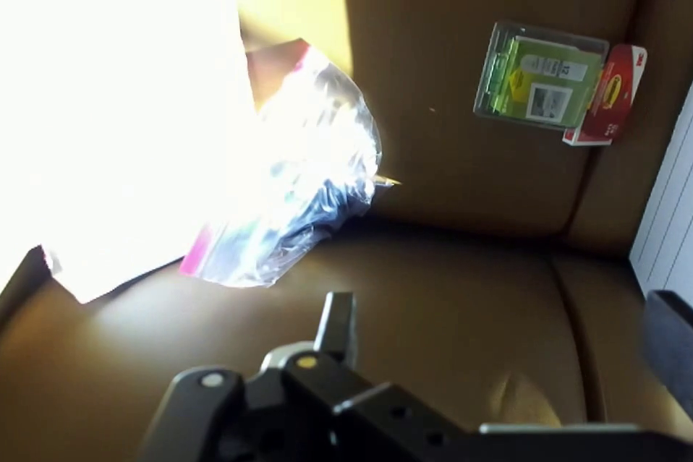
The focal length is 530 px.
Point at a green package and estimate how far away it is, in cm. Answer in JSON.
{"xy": [544, 79], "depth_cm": 55.4}
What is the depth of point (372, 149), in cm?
59.9
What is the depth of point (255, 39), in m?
0.560
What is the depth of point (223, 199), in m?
0.543
